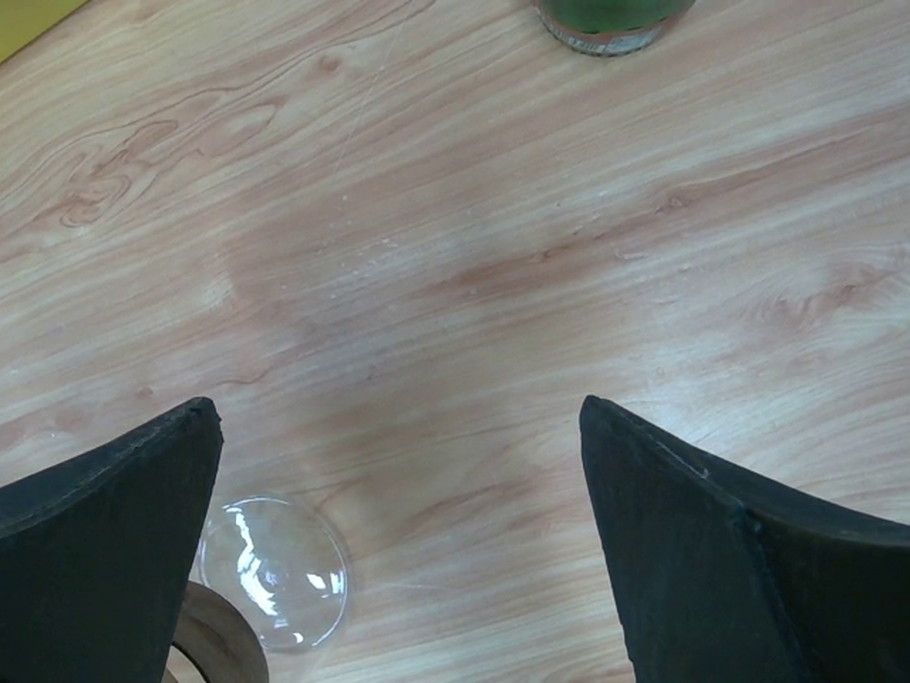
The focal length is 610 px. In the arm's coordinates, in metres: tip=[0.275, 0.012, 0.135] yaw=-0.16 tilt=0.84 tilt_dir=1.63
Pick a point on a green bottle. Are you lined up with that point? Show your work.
Green bottle: pixel (605, 27)
Where the gripper would land if it went straight down: (457, 362)
Offset right in the picture ≈ 0.058 m
Offset up in the picture ≈ 0.118 m
Picture right, in the arm's axes = (cos(yaw), sin(yaw)) = (cos(-0.16), sin(-0.16)) = (0.987, -0.159)
Picture up, in the arm's axes = (-sin(yaw), cos(yaw)) = (0.159, 0.987)
Move = offset right × picture right + offset up × picture up = 0.058 × (0.987, -0.159) + 0.118 × (0.159, 0.987) = (0.076, 0.107) m
Goal = tip + move = (0.275, 0.012) + (0.076, 0.107) = (0.351, 0.119) m
Distance to move = √(0.076² + 0.107²) = 0.131 m
Lined up (within 0.02 m)? 0.131 ≥ 0.02, so no
